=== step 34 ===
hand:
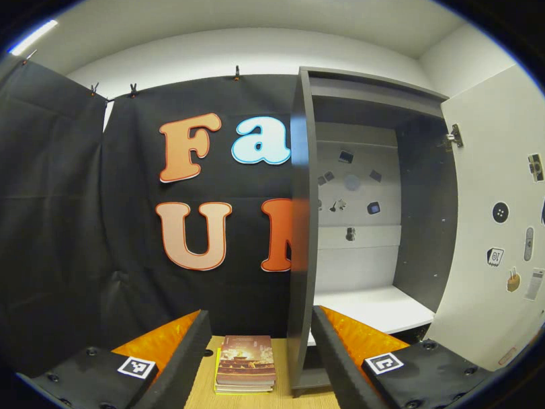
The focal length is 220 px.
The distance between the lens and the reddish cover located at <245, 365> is 46.8 cm.
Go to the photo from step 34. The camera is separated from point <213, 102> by 84.6 cm.
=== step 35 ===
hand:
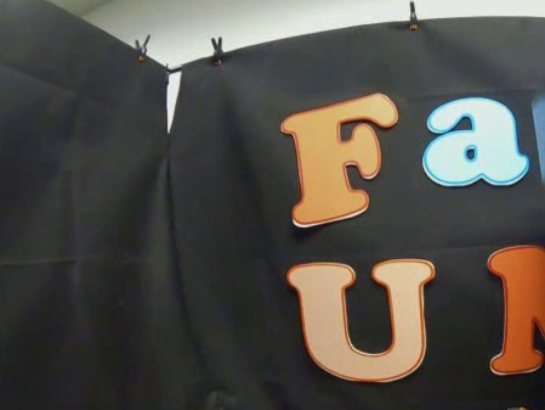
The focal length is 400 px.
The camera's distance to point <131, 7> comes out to 179.8 cm.
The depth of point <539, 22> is 75.7 cm.
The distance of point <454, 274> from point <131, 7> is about 214.5 cm.
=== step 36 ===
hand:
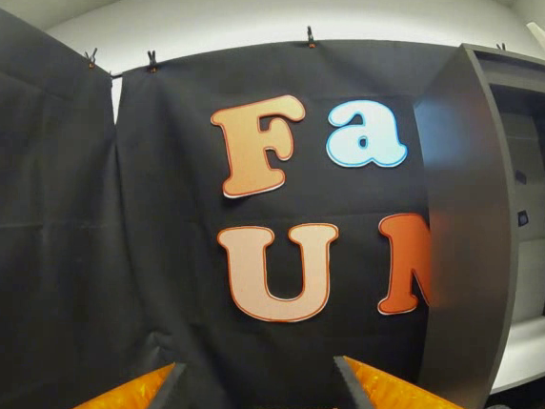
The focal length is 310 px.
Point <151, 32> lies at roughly 118.2 cm from the camera.
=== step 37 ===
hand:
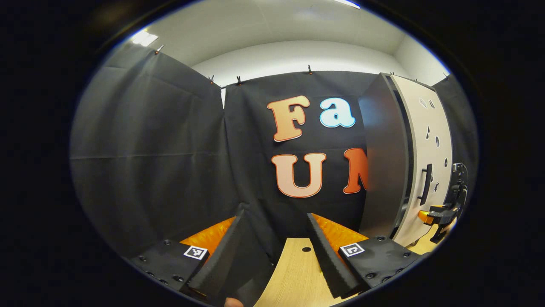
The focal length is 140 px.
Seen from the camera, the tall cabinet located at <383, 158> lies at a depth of 40.9 cm.
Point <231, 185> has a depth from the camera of 81.5 cm.
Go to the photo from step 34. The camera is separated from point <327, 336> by 10.2 cm.
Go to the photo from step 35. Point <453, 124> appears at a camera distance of 78.6 cm.
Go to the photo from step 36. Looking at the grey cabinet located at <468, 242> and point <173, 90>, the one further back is point <173, 90>.
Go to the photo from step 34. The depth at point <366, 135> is 66.5 cm.
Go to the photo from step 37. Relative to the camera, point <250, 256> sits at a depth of 72.4 cm.
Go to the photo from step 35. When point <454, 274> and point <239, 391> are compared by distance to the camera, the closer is point <454, 274>.
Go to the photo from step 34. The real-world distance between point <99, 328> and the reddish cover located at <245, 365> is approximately 64.4 cm.
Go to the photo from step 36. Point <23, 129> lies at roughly 49.4 cm from the camera.
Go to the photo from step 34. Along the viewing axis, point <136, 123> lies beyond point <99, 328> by 30.4 cm.
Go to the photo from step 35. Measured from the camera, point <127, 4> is 182.7 cm away.
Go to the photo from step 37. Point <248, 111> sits 91.7 cm from the camera.
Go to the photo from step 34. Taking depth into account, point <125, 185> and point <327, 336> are 100.8 cm apart.
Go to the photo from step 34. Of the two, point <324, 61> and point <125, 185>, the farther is point <324, 61>.
